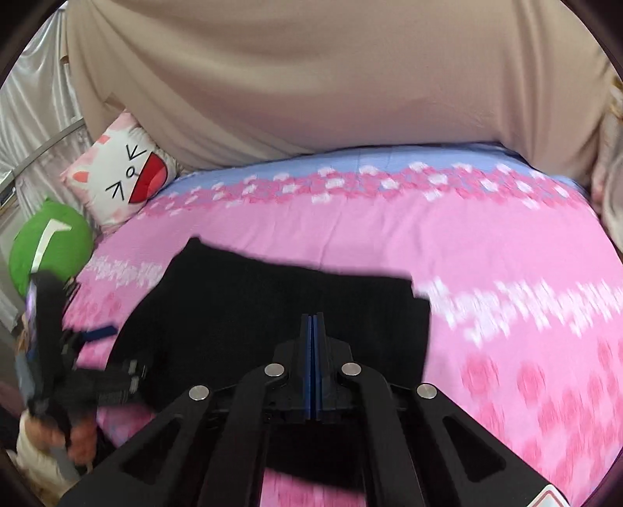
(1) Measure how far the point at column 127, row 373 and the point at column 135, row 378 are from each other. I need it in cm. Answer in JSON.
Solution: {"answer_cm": 0.8}
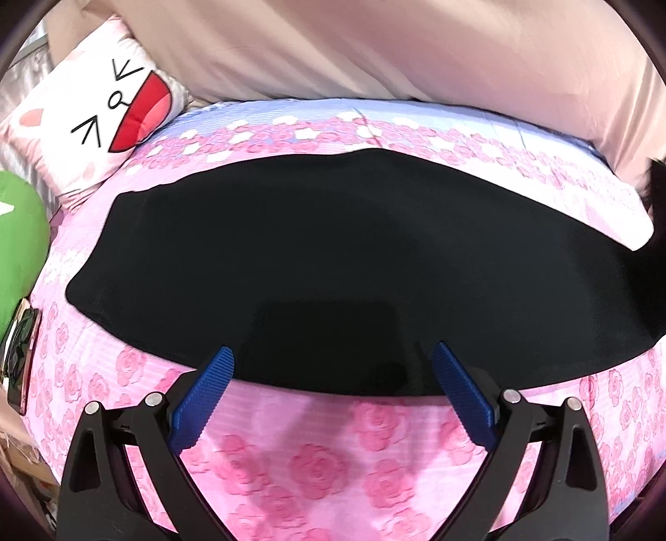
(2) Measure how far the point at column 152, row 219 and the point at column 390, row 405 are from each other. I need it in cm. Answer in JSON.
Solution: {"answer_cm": 26.4}
